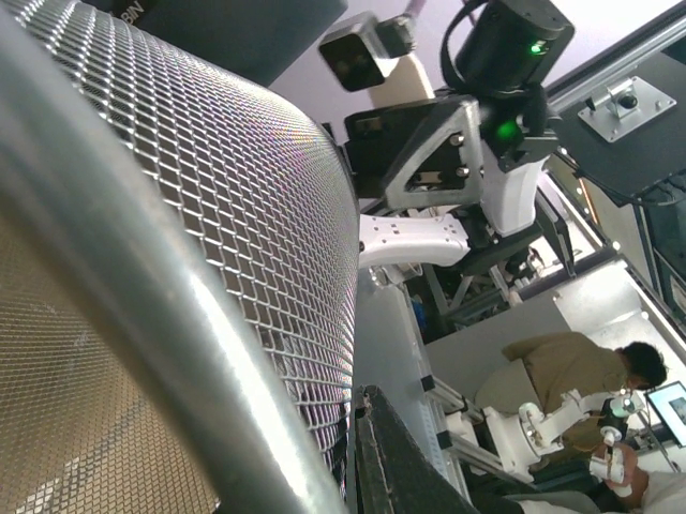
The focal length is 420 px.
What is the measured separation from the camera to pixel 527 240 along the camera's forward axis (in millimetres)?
572

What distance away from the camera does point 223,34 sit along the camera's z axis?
0.601 metres

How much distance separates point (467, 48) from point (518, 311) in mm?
3135

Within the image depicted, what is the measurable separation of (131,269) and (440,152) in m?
0.239

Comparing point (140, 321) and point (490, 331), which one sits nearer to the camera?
point (140, 321)

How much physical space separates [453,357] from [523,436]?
6.447ft

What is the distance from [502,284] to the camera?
146.42 inches

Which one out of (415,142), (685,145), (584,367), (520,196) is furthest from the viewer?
(584,367)

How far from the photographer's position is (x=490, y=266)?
59.5cm

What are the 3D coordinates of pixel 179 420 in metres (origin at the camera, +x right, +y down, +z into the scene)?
(-0.023, 0.023, 0.060)

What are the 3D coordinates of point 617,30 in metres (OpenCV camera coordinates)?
(0.463, -0.387, 0.697)

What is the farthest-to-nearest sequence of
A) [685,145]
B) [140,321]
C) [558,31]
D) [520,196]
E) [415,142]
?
[685,145] > [520,196] > [558,31] > [415,142] > [140,321]

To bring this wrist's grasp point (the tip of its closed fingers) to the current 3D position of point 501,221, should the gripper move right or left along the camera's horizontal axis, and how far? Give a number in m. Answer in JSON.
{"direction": "right", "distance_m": 0.206}

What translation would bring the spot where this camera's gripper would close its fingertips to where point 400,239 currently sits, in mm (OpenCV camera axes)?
(71, -61, 417)

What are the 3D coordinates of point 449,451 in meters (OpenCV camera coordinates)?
(0.203, 0.357, 0.785)

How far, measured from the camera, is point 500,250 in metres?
0.575

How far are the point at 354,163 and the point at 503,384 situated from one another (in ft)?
6.747

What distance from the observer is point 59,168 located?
60 millimetres

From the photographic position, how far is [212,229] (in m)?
0.086

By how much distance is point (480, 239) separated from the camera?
57.5 centimetres

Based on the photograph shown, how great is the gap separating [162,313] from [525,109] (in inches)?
14.67

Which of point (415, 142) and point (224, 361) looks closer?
point (224, 361)

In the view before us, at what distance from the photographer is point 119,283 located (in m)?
0.060

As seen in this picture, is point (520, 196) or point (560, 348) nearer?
point (520, 196)

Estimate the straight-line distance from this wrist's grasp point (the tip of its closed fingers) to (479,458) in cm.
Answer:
91.5

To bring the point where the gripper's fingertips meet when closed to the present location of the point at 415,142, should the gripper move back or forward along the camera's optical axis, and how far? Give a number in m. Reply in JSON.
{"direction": "forward", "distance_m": 0.156}

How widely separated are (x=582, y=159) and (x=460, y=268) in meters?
0.356
